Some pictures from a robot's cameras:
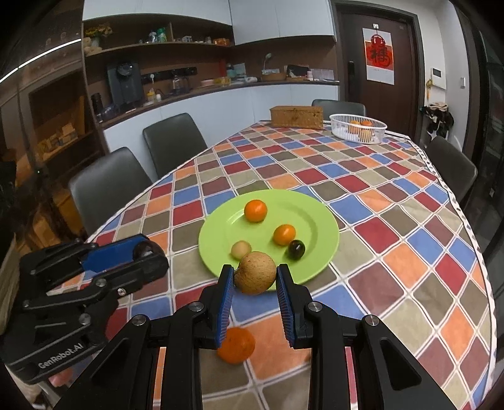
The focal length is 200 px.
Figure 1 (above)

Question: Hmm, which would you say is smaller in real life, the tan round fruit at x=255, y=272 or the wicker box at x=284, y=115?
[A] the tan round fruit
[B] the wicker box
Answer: [A] the tan round fruit

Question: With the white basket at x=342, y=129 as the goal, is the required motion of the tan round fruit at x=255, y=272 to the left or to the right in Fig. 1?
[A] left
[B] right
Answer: [B] right

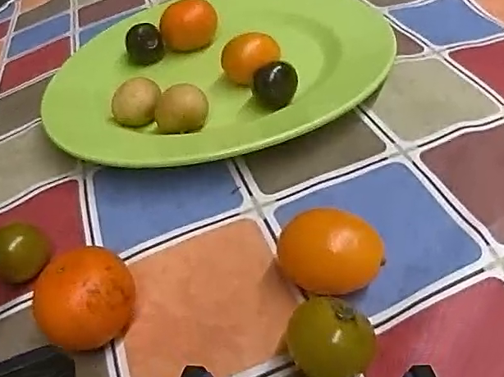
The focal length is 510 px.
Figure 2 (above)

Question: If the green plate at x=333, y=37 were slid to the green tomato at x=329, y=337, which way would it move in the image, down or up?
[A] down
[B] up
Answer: [A] down

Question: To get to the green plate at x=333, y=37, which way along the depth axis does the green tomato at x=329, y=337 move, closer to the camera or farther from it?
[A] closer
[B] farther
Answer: [B] farther

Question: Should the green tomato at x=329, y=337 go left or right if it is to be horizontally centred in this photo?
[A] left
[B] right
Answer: [A] left

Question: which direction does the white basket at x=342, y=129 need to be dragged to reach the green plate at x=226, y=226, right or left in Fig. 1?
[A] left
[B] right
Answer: [A] left

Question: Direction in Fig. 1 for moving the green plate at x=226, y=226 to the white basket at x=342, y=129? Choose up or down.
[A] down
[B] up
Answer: [B] up

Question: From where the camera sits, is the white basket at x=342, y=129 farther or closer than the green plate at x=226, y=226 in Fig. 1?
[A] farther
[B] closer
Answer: [A] farther

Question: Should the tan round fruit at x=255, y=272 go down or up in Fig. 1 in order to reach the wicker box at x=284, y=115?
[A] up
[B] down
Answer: [A] up

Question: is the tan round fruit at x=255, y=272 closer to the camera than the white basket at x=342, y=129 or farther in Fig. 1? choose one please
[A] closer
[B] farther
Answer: [A] closer

